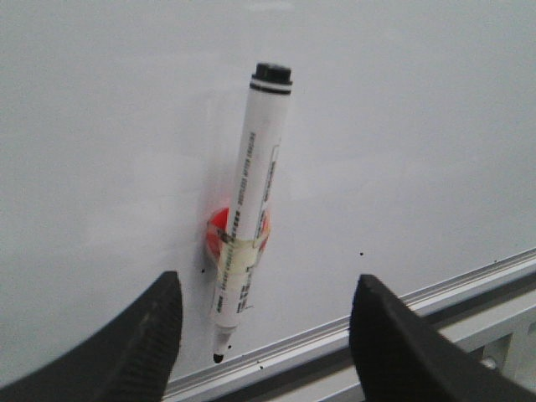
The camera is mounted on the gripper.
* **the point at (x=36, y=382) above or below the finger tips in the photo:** below
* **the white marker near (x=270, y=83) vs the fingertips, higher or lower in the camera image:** higher
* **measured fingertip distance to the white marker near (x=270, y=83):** 7.4 cm
